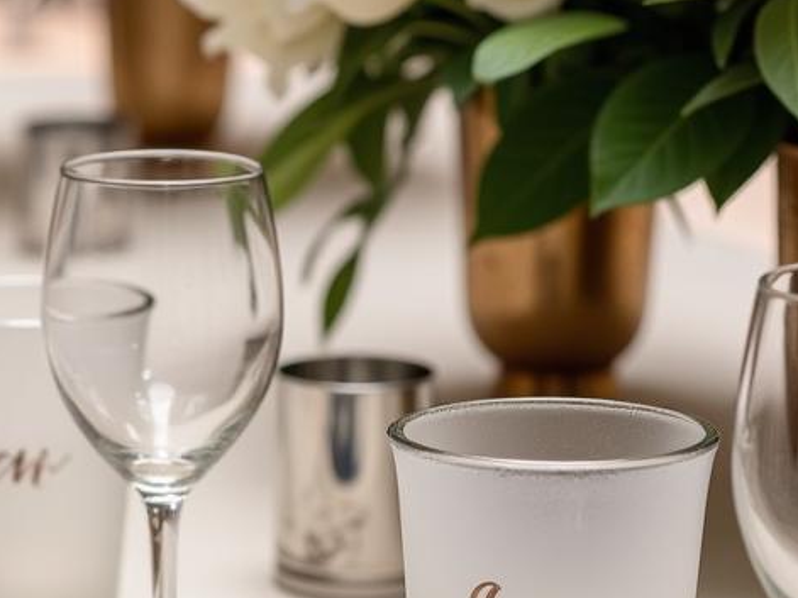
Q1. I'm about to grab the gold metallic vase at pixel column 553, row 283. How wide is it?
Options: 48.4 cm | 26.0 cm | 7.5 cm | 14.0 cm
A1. 7.5 cm

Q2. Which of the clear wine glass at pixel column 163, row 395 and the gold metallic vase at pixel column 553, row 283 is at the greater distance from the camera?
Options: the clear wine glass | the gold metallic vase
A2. the gold metallic vase

